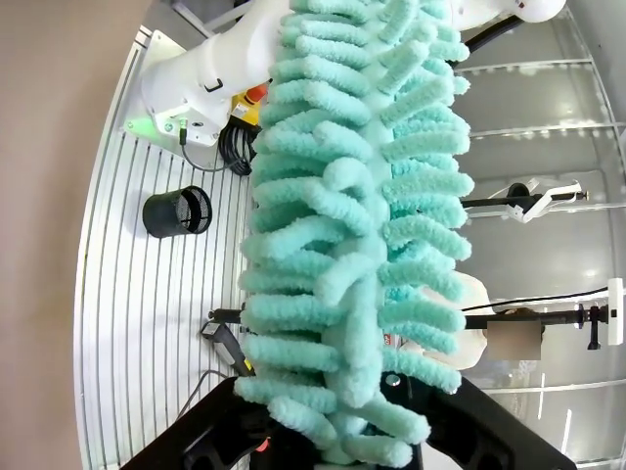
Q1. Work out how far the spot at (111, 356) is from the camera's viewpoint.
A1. Roughly 15.1 inches from the viewpoint.

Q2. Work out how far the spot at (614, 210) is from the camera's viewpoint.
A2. Roughly 73.7 inches from the viewpoint.

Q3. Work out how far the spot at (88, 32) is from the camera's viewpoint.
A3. Roughly 12.8 inches from the viewpoint.

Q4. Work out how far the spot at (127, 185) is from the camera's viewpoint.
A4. Roughly 17.5 inches from the viewpoint.

